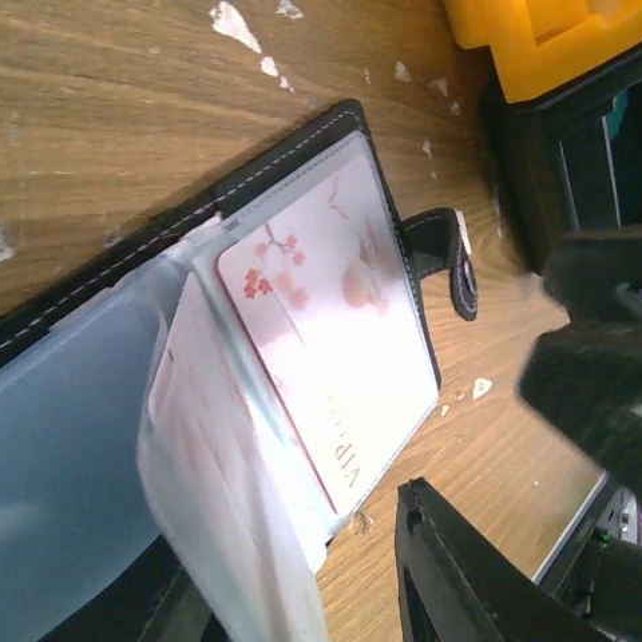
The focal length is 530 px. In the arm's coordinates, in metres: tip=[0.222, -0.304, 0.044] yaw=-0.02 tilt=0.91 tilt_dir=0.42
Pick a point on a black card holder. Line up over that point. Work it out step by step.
Black card holder: at (10, 444)
Where the gripper would land: (213, 473)
Error right in the image ≈ -0.040 m
Error up in the image ≈ 0.017 m
Image right, in the arm's axes = (cos(yaw), sin(yaw)) = (cos(-0.02), sin(-0.02)) = (1.000, -0.020)
Image up, in the arm's axes = (-sin(yaw), cos(yaw)) = (0.020, 1.000)
Move = error right × image right + error up × image up = -0.040 × (1.000, -0.020) + 0.017 × (0.020, 1.000) = (-0.040, 0.018) m
Goal = tip + move = (0.222, -0.304) + (-0.040, 0.018) = (0.182, -0.286) m
Length of the move = √((-0.040)² + 0.018²) = 0.044 m
Lined up before the move (within 0.02 m)? 0.044 ≥ 0.02, so no
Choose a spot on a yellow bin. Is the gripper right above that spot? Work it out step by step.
Yellow bin: at (545, 43)
Where the gripper would land: (213, 473)
Error right in the image ≈ 0.091 m
Error up in the image ≈ 0.108 m
Image right, in the arm's axes = (cos(yaw), sin(yaw)) = (cos(-0.02), sin(-0.02)) = (1.000, -0.020)
Image up, in the arm's axes = (-sin(yaw), cos(yaw)) = (0.020, 1.000)
Move = error right × image right + error up × image up = 0.091 × (1.000, -0.020) + 0.108 × (0.020, 1.000) = (0.093, 0.106) m
Goal = tip + move = (0.222, -0.304) + (0.093, 0.106) = (0.315, -0.198) m
Length of the move = √(0.093² + 0.106²) = 0.141 m
Lined up (within 0.02 m)? 0.141 ≥ 0.02, so no
